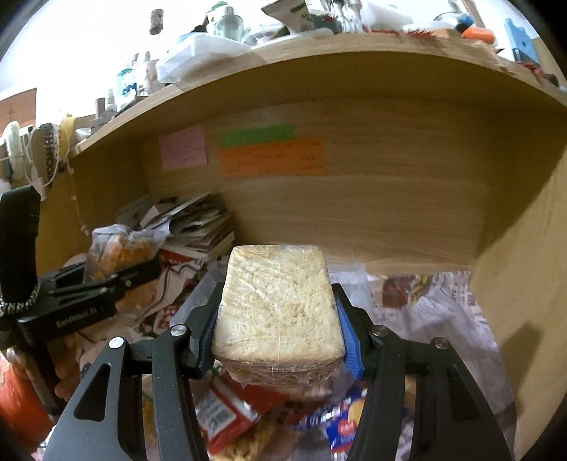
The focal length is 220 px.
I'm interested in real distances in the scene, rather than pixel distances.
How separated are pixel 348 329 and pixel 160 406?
7.4 centimetres

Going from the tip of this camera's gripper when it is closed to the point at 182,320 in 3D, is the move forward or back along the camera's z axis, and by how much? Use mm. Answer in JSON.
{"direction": "forward", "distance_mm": 134}

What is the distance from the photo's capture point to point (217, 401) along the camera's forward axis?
16.7 centimetres

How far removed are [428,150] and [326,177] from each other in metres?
0.182

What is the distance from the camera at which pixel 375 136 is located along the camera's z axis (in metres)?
0.293

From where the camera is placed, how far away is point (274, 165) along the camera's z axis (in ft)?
1.239

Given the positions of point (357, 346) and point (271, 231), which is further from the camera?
point (271, 231)

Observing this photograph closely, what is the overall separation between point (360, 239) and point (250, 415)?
13.06 inches

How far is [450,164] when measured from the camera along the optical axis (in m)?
0.258

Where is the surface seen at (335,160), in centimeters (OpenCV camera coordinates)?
(9.5, -12.3, 33.6)

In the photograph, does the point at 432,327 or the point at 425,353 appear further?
the point at 432,327

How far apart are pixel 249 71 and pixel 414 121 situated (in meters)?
0.269

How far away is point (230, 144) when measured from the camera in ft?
1.268

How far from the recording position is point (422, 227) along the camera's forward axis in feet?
1.069

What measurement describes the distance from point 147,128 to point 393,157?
407mm

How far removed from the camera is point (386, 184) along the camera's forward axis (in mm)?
322

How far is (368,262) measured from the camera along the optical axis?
39.6 centimetres

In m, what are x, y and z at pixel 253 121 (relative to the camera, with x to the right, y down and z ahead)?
(-0.040, -0.203, 0.350)

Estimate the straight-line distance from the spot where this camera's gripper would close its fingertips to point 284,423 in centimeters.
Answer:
13.6

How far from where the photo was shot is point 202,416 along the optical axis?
0.153 metres

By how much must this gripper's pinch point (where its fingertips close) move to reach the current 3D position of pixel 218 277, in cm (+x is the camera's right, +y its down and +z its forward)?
(-10.5, 3.6, 24.5)

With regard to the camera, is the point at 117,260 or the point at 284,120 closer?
the point at 117,260

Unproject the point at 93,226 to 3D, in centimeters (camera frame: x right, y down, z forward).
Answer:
(-41.1, -2.2, 36.4)

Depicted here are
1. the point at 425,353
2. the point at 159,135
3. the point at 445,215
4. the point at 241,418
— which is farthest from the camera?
the point at 159,135

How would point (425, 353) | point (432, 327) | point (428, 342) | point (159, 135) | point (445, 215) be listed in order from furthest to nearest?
point (159, 135), point (445, 215), point (432, 327), point (428, 342), point (425, 353)

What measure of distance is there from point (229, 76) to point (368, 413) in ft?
0.667

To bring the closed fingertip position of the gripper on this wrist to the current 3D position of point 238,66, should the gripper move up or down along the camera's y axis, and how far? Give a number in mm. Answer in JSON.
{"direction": "up", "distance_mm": 160}
